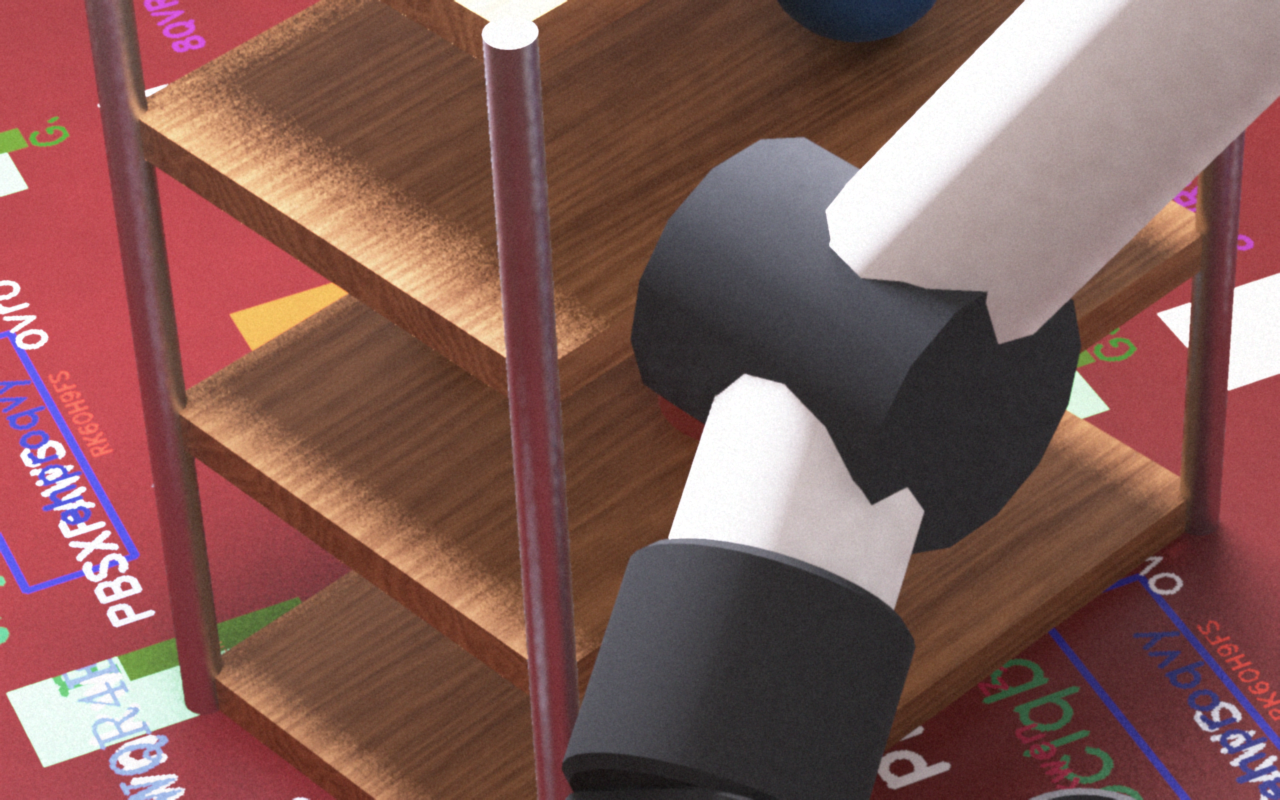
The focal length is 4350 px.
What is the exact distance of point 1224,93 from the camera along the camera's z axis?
1.021 m

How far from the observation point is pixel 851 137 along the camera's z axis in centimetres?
144.3

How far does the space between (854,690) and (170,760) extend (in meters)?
0.627

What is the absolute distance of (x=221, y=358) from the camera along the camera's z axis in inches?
71.03

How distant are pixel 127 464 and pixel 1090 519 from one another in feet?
1.274

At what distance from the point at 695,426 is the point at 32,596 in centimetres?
31.6

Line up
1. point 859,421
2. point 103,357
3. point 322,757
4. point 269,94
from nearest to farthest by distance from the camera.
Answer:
point 859,421 < point 269,94 < point 322,757 < point 103,357

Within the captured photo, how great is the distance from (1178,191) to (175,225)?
88.8cm

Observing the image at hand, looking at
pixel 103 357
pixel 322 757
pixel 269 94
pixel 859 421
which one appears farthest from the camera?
pixel 103 357

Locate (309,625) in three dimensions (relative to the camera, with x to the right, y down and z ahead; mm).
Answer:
(-126, 86, 1653)

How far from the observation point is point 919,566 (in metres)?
1.666

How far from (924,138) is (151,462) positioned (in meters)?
0.572

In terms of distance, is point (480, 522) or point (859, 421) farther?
point (480, 522)

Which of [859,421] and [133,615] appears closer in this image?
[859,421]

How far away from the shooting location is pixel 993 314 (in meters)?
1.060

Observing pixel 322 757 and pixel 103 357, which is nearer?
pixel 322 757

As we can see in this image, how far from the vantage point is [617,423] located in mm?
1536

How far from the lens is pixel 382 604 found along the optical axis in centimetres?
166.0

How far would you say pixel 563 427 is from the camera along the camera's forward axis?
1.535 m

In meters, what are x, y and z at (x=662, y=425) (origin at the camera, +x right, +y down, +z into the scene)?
(0.008, 0.009, 1.534)

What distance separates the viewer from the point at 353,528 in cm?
149.8

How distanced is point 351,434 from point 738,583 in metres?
0.512

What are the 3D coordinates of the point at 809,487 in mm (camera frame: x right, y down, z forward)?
(41, 21, 1056)
